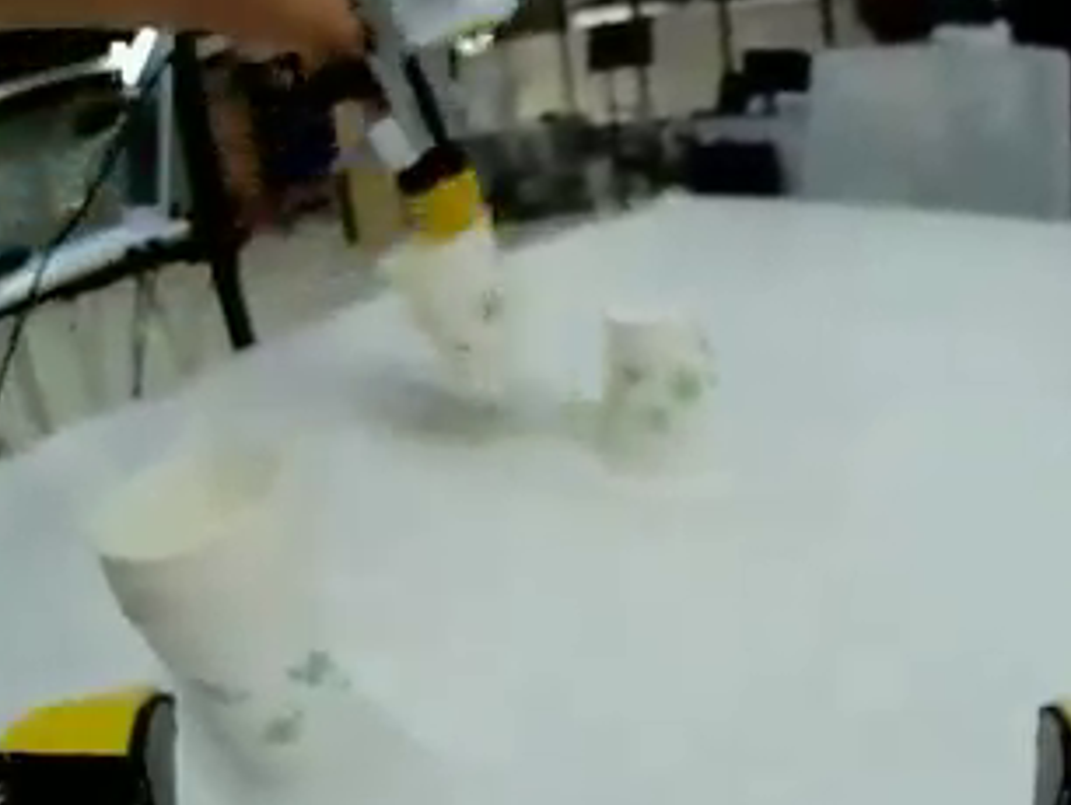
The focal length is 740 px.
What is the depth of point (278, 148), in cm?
513.9
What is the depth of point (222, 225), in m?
0.816
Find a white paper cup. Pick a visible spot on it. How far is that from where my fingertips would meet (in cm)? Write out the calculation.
Where the fingertips would meet: at (656, 685), depth ~ 12.8 cm
White paper cup: at (446, 281), depth ~ 40.2 cm
Forward = object depth - fingertip depth = 40.2 - 12.8 = 27.4 cm
Right of the fingertips ~ -9.3 cm
Down from the fingertips ~ -11.1 cm
Straight-line distance = sqrt(forward**2 + right**2 + down**2) = sqrt(27.4**2 + (-9.3)**2 + (-11.1)**2) = 31.0 cm
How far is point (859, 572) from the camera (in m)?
0.298
